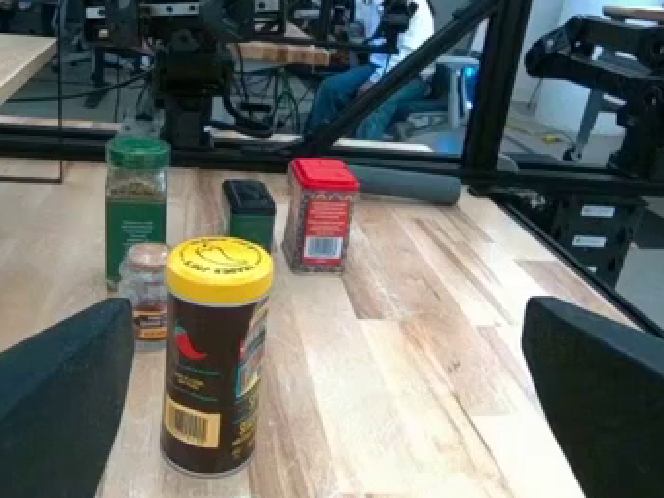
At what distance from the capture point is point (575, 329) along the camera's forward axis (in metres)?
0.096

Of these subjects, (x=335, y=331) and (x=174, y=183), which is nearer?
(x=335, y=331)

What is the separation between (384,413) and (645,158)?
63.9 cm

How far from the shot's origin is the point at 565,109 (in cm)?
392.3

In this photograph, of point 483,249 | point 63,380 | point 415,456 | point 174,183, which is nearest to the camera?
point 63,380

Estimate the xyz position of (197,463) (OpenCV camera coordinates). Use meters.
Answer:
(-0.066, 0.105, 0.309)

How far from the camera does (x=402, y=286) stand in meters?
0.533

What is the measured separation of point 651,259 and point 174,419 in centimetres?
295.8

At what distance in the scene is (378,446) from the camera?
0.353 metres

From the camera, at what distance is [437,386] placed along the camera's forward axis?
1.353 feet

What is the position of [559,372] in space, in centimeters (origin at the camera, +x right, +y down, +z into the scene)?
(3.5, 1.9, 10.0)

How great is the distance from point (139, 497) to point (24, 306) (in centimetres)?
19.5

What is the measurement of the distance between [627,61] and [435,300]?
47.7 centimetres

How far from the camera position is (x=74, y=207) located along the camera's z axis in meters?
0.594

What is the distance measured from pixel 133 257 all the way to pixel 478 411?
0.231 meters

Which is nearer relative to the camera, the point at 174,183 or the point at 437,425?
the point at 437,425

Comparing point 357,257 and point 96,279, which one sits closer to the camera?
point 96,279

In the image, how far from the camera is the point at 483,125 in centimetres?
78.2

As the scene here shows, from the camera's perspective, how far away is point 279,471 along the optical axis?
0.325 m

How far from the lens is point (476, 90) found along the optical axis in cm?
77.9

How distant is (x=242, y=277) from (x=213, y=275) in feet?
0.042

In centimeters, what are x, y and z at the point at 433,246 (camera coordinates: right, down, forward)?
(9.6, -0.3, 62.1)

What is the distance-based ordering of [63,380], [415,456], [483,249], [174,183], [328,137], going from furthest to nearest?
[328,137]
[174,183]
[483,249]
[415,456]
[63,380]
